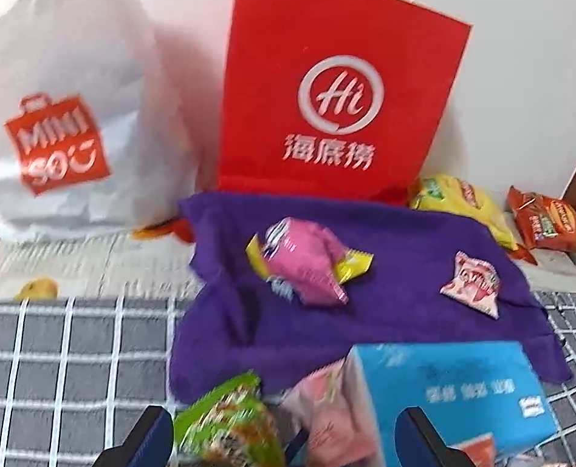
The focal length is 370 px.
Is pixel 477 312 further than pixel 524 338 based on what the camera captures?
Yes

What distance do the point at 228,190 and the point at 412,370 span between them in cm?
27.0

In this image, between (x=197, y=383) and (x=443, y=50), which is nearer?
(x=197, y=383)

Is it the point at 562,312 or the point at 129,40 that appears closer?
the point at 129,40

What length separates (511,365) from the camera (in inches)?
9.09

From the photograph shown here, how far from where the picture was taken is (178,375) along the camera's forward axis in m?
0.227

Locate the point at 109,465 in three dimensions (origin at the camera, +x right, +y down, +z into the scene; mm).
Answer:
(-43, 52, 67)

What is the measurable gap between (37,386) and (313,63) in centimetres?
36.0

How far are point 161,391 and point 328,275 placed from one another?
0.147 m

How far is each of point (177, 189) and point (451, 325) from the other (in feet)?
1.008

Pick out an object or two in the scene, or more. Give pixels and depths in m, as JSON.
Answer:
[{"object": "pink packet", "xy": [333, 428], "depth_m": 0.195}, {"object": "white plastic bag", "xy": [54, 100], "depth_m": 0.256}, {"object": "grey checked bed cover", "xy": [36, 379], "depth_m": 0.213}, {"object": "pink-yellow packet", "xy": [309, 264], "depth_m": 0.280}, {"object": "purple cloth", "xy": [382, 282], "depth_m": 0.364}, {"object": "green packet", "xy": [230, 428], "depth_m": 0.178}]

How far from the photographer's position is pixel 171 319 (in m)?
0.278

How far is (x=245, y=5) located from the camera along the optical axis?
0.288 metres

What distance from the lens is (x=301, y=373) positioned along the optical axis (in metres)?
0.241

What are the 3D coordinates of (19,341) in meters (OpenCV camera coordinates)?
(-0.212, 0.073, 0.230)

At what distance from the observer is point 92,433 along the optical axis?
194 mm

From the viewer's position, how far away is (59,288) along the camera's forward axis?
293 millimetres

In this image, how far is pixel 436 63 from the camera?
0.338 meters
